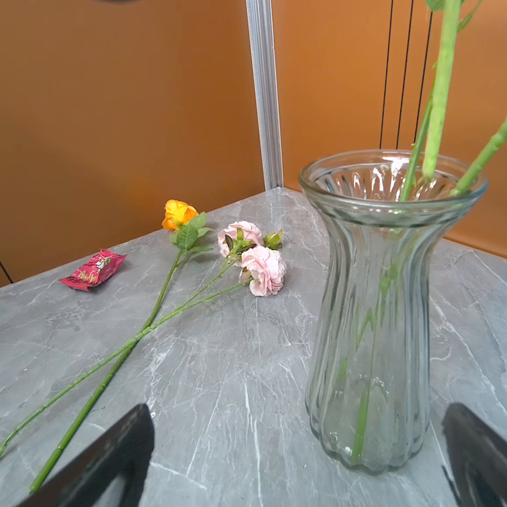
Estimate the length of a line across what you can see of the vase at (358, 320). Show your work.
Real span ≈ 22.2 cm
Endpoints: (327, 452), (400, 150)
Apparent span = sqrt((400 - 327)^2 + (452 - 150)^2) = 311 px
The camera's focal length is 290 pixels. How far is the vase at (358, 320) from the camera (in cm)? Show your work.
Depth = focal length * real span / apparent span = 290 * 22.2 / 311 = 20.7 cm
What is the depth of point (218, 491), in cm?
22.9
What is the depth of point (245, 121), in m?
0.779
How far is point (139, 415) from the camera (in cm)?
8.8
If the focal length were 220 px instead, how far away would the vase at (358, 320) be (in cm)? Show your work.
Depth = focal length * real span / apparent span = 220 * 22.2 / 311 = 15.7 cm
